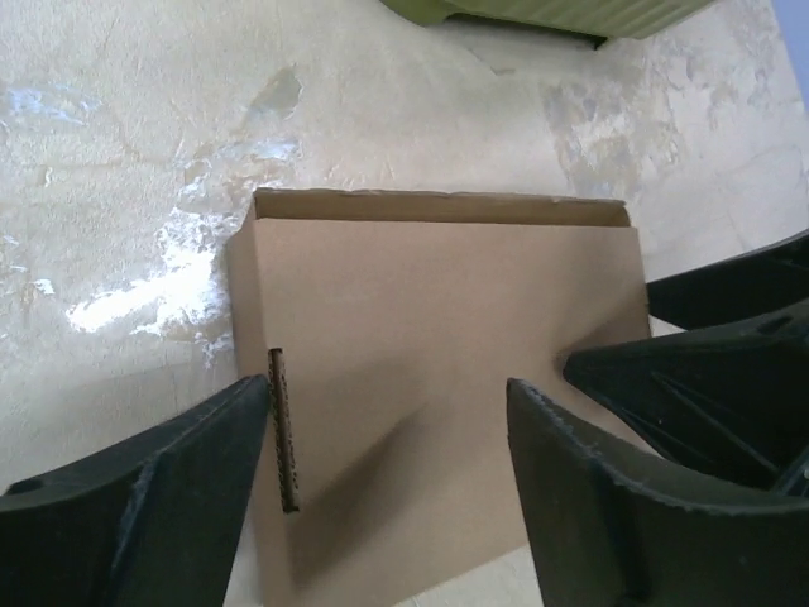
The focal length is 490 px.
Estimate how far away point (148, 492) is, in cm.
8.0
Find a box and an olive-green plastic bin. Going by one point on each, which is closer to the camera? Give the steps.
Box: pixel (397, 306), depth ~ 17.3 cm
Olive-green plastic bin: pixel (625, 22), depth ~ 26.3 cm
Compare the depths: 17.3 < 26.3
Answer: box
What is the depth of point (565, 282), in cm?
22.2
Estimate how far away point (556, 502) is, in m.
0.10
